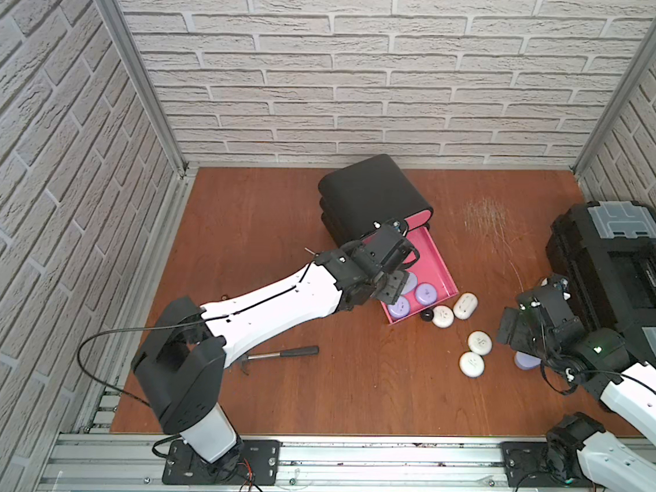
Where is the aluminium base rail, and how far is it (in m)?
(407, 481), 0.745 m
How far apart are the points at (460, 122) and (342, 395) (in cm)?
76.0
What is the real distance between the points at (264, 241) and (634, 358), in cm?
80.3
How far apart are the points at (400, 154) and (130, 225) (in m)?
0.745
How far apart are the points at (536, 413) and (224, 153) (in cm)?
103.6
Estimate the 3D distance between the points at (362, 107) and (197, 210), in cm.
52.2
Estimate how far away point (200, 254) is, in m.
1.043
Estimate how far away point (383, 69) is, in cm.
102.9
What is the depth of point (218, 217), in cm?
110.9
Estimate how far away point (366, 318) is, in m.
0.931
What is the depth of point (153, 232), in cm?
113.1
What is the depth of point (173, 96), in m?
1.085
